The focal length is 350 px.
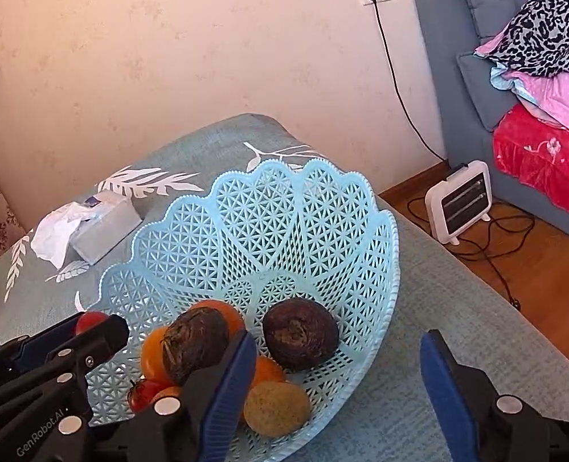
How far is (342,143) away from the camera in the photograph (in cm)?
132.6

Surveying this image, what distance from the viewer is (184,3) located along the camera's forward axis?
3.050ft

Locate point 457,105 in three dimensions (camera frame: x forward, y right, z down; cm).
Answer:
(124.7, 69.0, -52.8)

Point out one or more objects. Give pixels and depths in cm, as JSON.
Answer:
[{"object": "small red tomato", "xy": [143, 393], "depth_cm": 16.4}]

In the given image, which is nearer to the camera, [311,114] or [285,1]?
[285,1]

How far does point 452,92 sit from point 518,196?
1.653ft

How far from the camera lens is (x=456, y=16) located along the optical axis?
3.583 feet

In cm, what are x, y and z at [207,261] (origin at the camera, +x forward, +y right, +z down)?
(26.9, -6.1, 2.3)

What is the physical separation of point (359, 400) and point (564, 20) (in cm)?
139.4

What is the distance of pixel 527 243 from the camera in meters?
1.046

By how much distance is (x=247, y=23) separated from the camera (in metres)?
1.023

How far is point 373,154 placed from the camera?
1389 mm

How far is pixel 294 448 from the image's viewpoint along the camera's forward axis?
10.3 centimetres

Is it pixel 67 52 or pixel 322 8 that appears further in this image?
pixel 322 8

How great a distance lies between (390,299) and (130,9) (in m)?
1.188

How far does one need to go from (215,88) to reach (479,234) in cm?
109.2

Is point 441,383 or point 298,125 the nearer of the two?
point 441,383

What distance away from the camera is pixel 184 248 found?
27.1 centimetres
